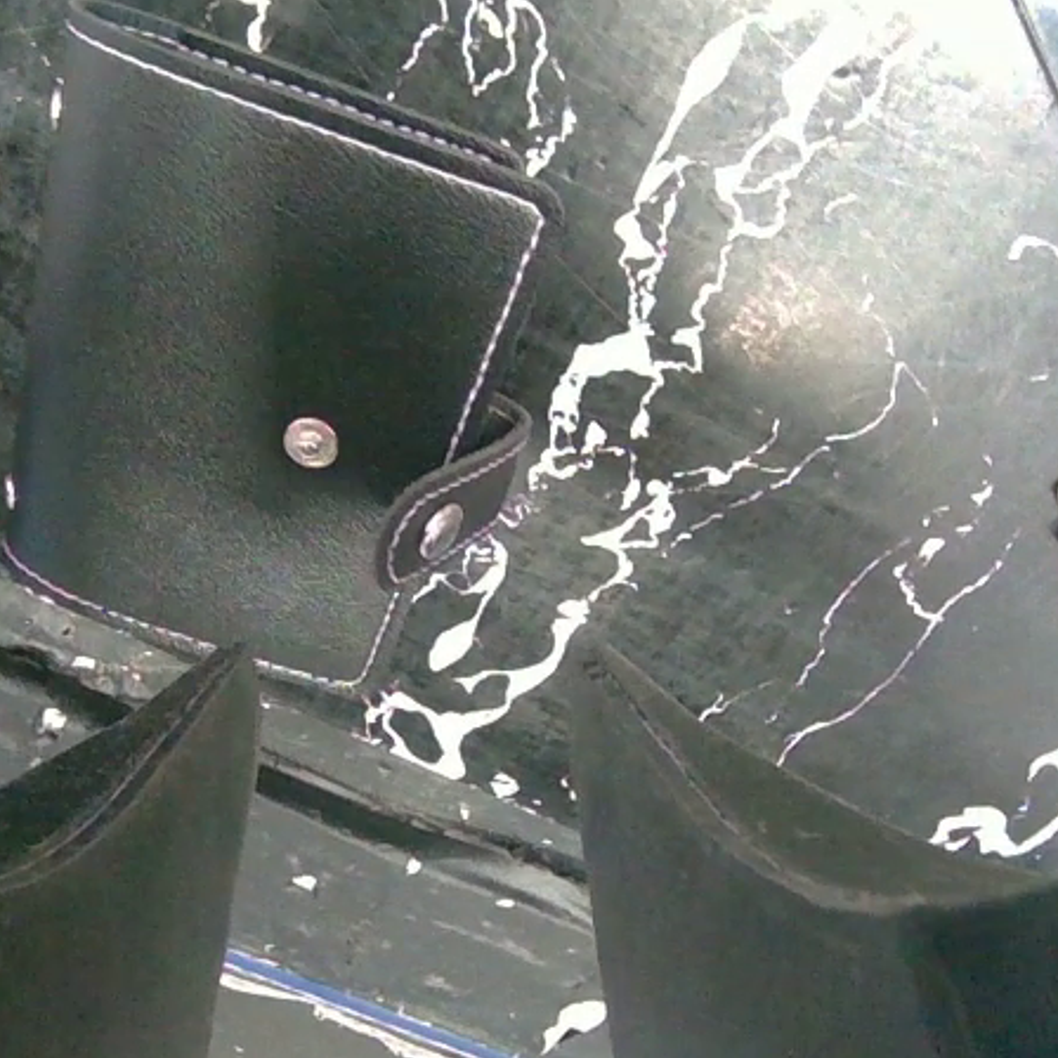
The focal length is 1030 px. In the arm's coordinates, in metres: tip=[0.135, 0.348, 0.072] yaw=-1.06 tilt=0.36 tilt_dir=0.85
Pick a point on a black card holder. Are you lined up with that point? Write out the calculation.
Black card holder: at (272, 435)
Where the gripper would land: (426, 586)
Error right in the image ≈ -0.027 m
Error up in the image ≈ 0.019 m
Image right, in the arm's axes = (cos(yaw), sin(yaw)) = (cos(-1.06), sin(-1.06)) = (0.489, -0.872)
Image up, in the arm's axes = (-sin(yaw), cos(yaw)) = (0.872, 0.489)
Move = error right × image right + error up × image up = -0.027 × (0.489, -0.872) + 0.019 × (0.872, 0.489) = (0.003, 0.033) m
Target = tip + move = (0.135, 0.348) + (0.003, 0.033) = (0.138, 0.381) m
Length of the move = √(0.003² + 0.033²) = 0.033 m
Lined up (within 0.02 m)? 0.033 ≥ 0.02, so no
